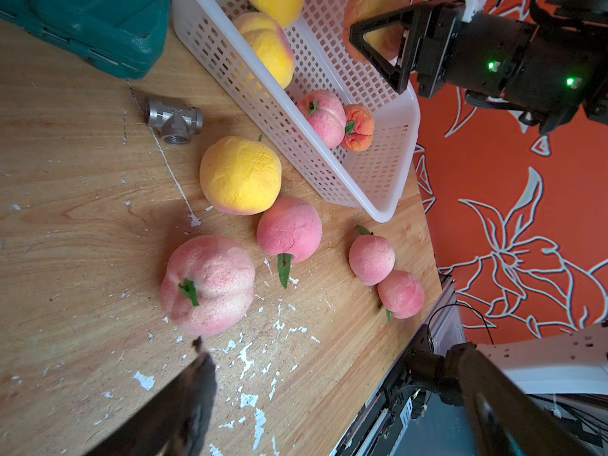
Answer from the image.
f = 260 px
what depth is the metal tee fitting seen at x=174, y=120 at -> Roughly 247 mm from the viewpoint.
Is it more than 90 mm from the camera to point x=153, y=58? (yes/no) -> yes
distance from camera to point x=76, y=396? -> 227 mm, roughly.
depth from camera for point x=486, y=400 -> It's about 73 mm away.
How far away does point x=129, y=264 sit from the point where this was shot? -> It's roughly 258 mm from the lens.
Could you tell me how far apart point x=155, y=149 and the metal tee fitting seen at x=174, y=120 really are? -> Roughly 49 mm in a straight line.
